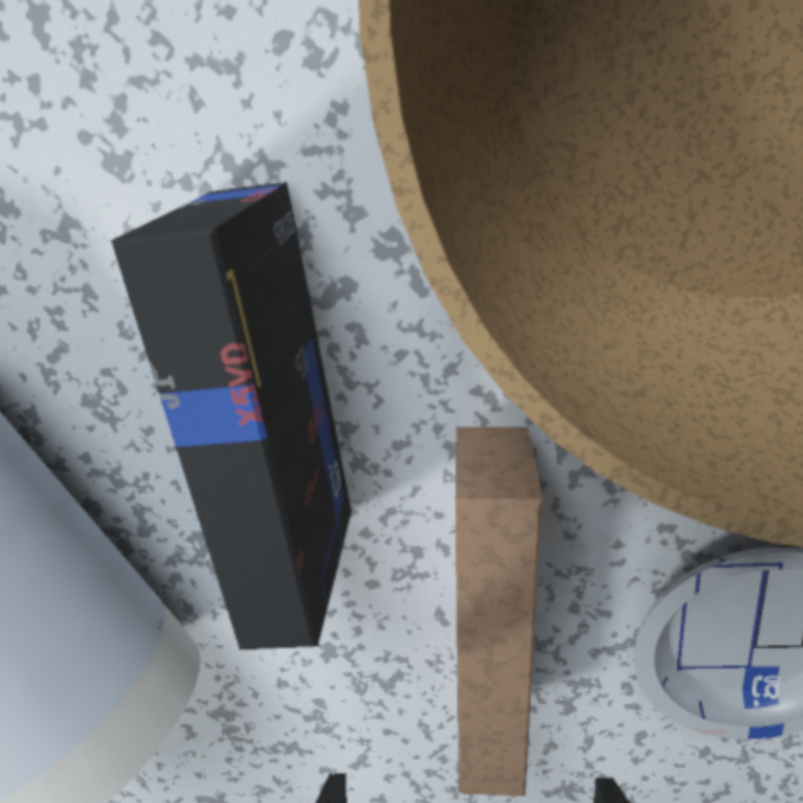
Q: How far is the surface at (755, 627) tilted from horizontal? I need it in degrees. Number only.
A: 0
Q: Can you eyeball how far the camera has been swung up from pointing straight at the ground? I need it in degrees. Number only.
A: 26
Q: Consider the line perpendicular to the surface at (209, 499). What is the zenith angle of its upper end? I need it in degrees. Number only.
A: 0
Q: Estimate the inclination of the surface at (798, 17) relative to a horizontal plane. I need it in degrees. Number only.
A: 0
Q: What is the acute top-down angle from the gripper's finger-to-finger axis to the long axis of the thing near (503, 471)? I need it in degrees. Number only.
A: 88
